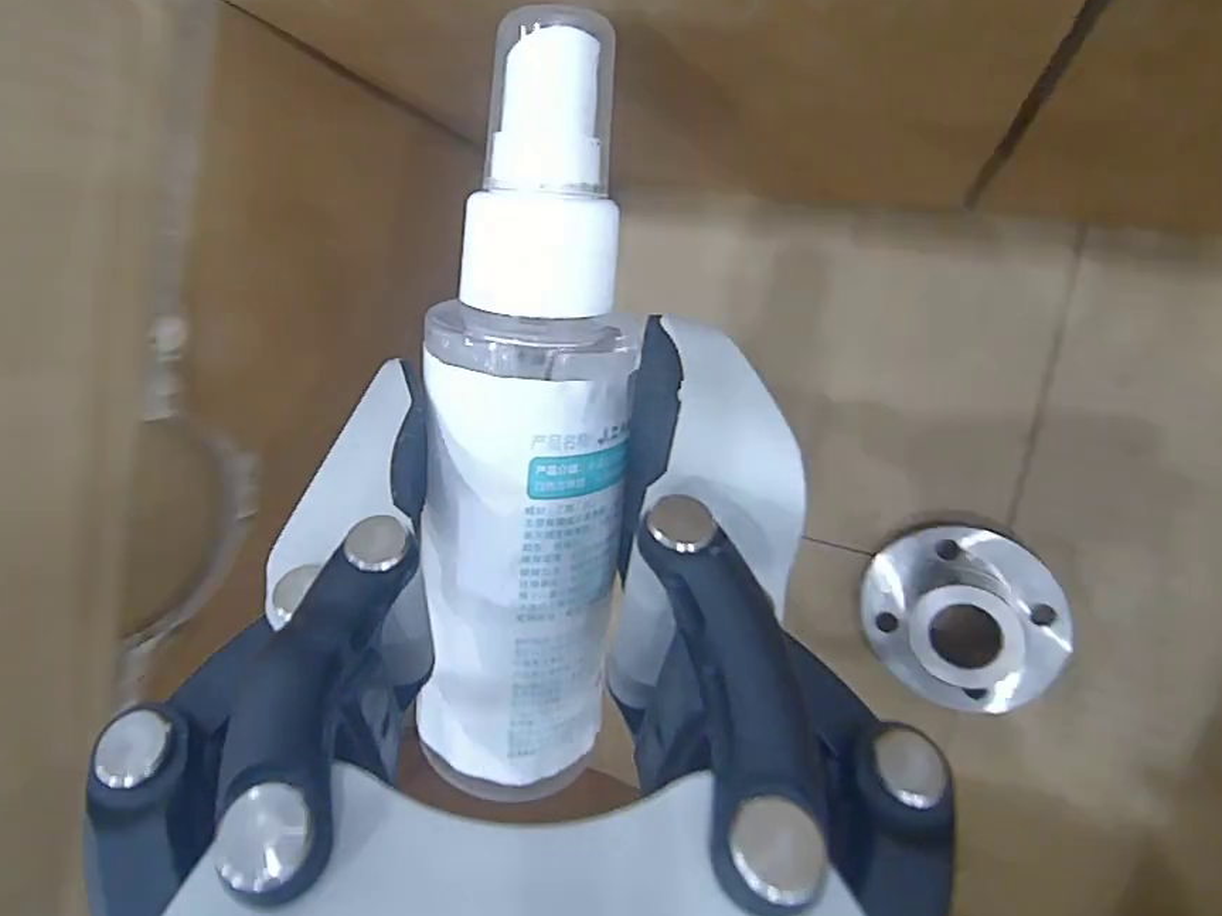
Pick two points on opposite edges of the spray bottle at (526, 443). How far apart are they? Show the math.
Actual size ≈ 14.6 cm
Endpoints: (508, 798), (550, 6)
Size in pixels = √((550 − 508)² + (798 − 6)²) = 793 px
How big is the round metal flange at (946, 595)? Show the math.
Actual size ≈ 5.7 cm
Endpoints: (893, 542), (1042, 691)
Size in pixels = √((1042 − 893)² + (691 − 542)²) = 211 px
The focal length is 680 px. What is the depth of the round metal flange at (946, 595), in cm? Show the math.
Distance = focal length × actual size ÷ size in pixels = 680 × 5.7 ÷ 211 = 18.4 cm
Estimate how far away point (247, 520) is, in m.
0.164
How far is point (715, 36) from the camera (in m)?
0.117
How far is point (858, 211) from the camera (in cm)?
21.1
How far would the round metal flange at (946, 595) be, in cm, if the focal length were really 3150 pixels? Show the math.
Distance = focal length × actual size ÷ size in pixels = 3150 × 5.7 ÷ 211 = 85.1 cm
